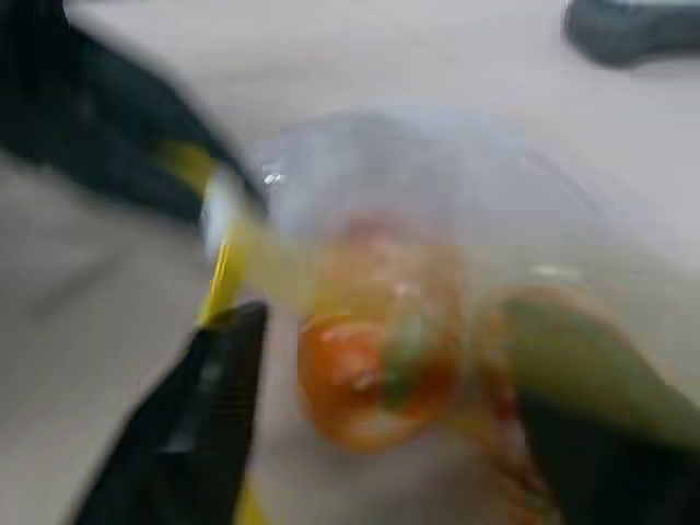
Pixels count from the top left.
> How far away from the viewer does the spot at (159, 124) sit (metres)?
0.11 metres
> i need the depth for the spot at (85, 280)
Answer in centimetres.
17 centimetres
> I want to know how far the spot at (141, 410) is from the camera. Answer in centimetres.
6 centimetres
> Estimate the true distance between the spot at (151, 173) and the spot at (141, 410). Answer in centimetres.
7 centimetres
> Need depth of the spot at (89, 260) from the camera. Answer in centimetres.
18 centimetres
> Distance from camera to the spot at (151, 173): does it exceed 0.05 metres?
yes
